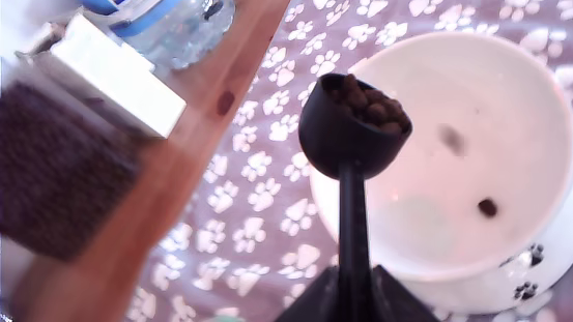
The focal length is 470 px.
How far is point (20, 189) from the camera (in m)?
0.467
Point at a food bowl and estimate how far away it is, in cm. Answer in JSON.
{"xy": [488, 265], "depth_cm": 20.3}
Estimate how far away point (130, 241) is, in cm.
47.9
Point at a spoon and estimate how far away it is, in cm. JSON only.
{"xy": [352, 146], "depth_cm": 18.3}
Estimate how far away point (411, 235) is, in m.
0.235
